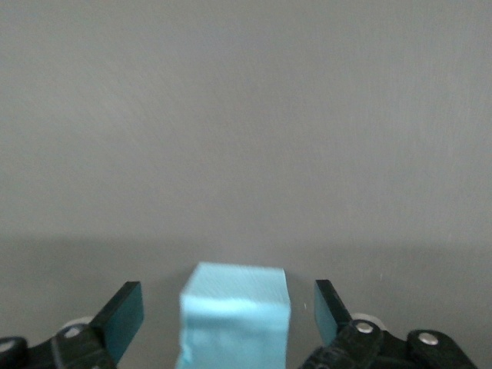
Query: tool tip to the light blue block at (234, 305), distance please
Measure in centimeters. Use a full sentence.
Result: Measured at the fingertips, my distance to the light blue block at (234, 305) is 0.7 cm.
